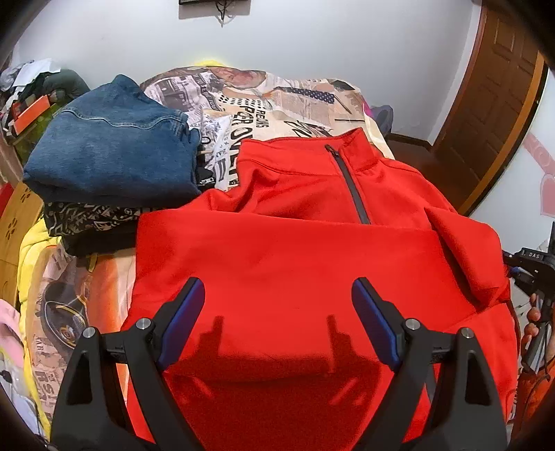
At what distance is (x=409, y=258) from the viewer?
194 millimetres

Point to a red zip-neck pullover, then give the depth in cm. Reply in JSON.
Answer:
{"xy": [312, 264], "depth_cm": 19.9}

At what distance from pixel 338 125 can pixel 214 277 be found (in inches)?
22.53

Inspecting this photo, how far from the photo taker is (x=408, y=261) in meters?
0.192

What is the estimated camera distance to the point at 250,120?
37.5 centimetres

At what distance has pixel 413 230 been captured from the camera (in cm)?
21.6

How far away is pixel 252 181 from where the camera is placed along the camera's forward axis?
0.789ft

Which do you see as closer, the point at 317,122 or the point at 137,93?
the point at 137,93

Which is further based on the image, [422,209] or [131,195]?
[422,209]

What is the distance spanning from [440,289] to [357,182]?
169mm

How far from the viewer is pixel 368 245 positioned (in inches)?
8.21

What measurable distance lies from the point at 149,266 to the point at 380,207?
281mm

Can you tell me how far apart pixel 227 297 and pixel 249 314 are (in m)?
0.027

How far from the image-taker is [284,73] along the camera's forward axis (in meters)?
1.136

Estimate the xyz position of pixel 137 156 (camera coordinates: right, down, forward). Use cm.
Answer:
(-15.9, -7.6, 19.4)

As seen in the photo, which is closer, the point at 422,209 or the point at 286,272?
the point at 286,272

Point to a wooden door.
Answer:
(500, 104)

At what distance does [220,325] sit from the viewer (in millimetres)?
162

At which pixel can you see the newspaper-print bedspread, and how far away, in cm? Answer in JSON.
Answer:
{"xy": [278, 101], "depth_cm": 51.6}

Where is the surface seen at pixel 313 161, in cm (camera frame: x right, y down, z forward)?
(4.9, -8.8, 28.4)
